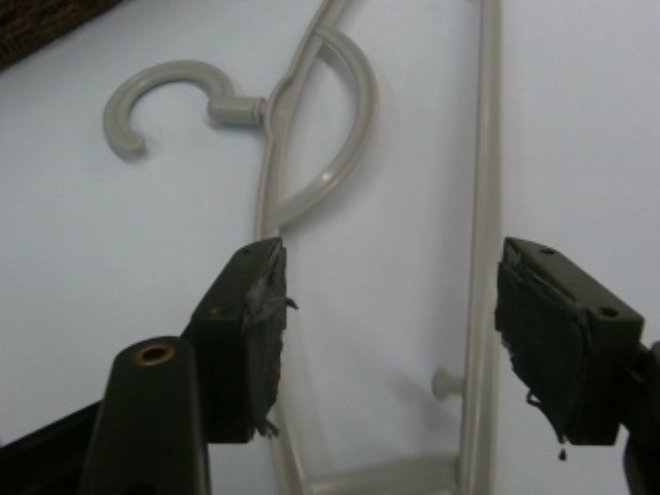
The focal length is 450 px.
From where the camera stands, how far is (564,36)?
23.6 cm

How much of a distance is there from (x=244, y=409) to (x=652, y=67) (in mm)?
265

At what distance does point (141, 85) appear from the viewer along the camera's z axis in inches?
9.20

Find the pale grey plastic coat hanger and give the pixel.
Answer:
[316,186]

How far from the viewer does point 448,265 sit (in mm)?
183

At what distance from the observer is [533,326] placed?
3.31 inches

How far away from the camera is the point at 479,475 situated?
146mm

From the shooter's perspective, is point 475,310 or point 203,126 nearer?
point 475,310

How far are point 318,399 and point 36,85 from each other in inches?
8.54

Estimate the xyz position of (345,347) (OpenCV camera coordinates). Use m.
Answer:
(0.006, 0.038, 0.171)

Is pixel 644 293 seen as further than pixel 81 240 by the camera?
No

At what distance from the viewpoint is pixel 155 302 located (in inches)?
7.30

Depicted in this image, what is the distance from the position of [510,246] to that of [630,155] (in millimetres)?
152

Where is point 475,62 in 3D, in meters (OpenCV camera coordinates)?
(0.076, -0.097, 0.230)

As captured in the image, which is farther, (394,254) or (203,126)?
(203,126)

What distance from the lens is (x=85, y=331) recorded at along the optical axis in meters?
0.18

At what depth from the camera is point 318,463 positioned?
0.508 feet

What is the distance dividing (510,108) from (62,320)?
22.1cm
